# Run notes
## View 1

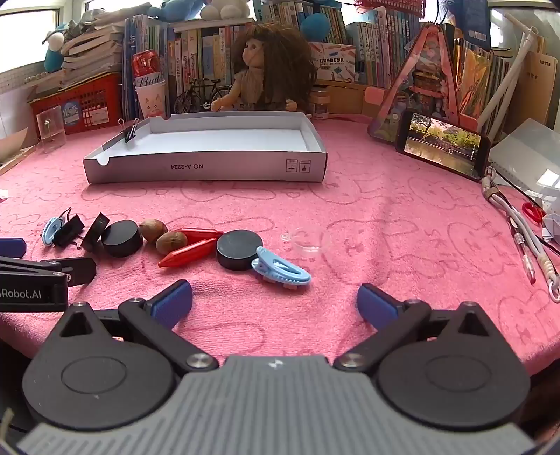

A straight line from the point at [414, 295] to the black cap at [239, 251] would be 12.5 cm long.
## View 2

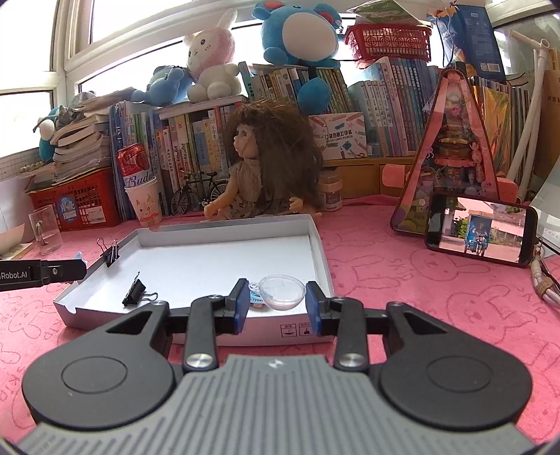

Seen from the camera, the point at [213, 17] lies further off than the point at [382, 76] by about 10.8 cm.
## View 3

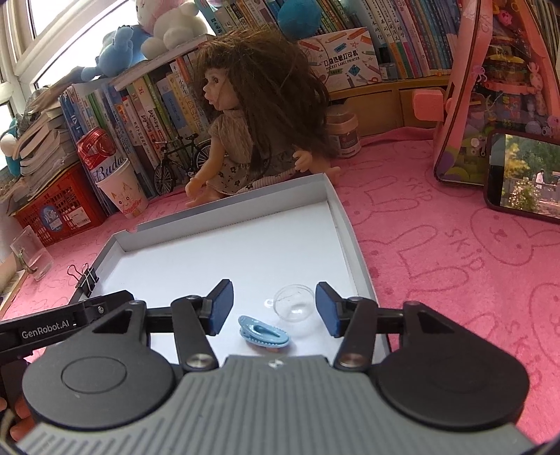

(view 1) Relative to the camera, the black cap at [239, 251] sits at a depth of 17.5 cm.
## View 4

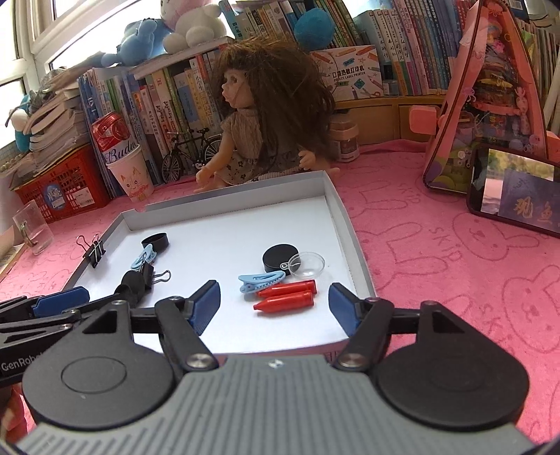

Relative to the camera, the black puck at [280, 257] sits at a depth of 22.8 cm.
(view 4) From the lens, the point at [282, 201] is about 32.4 cm away.
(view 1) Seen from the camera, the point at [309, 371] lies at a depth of 5.3 cm.
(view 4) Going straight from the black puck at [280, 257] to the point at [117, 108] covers 46.9 cm.
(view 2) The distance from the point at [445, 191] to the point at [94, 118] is 71.6 cm.
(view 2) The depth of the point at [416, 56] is 45.0 cm.
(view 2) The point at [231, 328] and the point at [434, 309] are 20.7 cm apart.
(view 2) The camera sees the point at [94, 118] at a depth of 47.5 cm.
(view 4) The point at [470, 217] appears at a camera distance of 22.8 cm.
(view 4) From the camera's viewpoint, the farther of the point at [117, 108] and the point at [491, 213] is the point at [117, 108].
